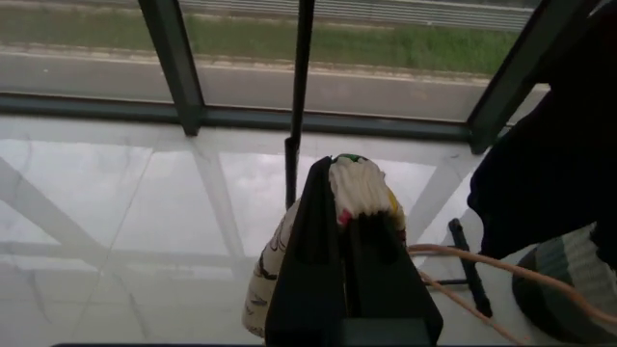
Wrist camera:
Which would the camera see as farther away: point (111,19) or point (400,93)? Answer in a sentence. Between point (400,93) and point (111,19), the one that lies farther from the camera is point (400,93).
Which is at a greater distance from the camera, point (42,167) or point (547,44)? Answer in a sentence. Out of point (42,167) and point (547,44), the one further from the camera is point (42,167).
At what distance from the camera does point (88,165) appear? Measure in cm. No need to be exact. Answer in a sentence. The distance between the lens and point (88,165) is 113 centimetres.
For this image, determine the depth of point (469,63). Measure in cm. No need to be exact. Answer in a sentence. The picture puts point (469,63) at a depth of 116 centimetres.
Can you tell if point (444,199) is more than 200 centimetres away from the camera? No
